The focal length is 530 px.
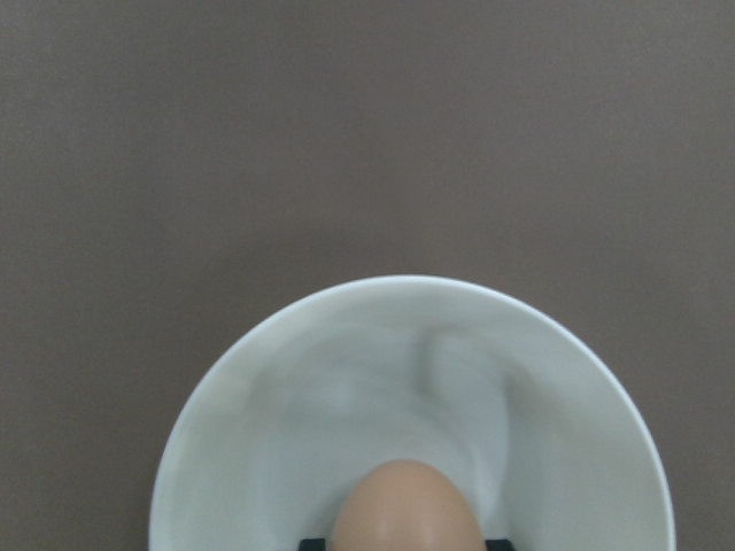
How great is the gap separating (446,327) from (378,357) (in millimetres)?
25

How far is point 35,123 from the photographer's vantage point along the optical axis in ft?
0.605

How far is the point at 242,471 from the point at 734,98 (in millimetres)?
198

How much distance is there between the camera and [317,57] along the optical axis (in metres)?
0.184

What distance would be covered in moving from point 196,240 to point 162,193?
2.0 cm

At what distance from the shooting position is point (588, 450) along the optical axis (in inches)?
5.32

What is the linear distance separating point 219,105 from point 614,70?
0.440 ft

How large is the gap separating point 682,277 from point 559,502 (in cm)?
8.2

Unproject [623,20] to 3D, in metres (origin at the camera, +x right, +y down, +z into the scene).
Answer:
(0.087, -0.088, 0.181)

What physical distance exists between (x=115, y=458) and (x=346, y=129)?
0.428 feet

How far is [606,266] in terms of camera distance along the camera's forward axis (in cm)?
17.2

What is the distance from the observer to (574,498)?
0.465 feet

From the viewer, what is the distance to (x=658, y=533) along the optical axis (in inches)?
4.70

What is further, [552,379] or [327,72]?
[327,72]

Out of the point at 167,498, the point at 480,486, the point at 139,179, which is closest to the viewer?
the point at 167,498

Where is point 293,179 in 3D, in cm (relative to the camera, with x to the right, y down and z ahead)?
(-2.5, -3.3, 17.9)

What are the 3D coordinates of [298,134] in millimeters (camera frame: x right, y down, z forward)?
(-24, -49, 181)

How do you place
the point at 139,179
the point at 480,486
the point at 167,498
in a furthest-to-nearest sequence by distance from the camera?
1. the point at 139,179
2. the point at 480,486
3. the point at 167,498

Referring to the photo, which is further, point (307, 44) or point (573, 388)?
point (307, 44)

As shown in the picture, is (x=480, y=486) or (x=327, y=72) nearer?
(x=480, y=486)

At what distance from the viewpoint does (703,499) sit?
16.3cm

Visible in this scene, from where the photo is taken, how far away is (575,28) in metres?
0.182

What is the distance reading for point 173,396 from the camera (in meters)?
0.171
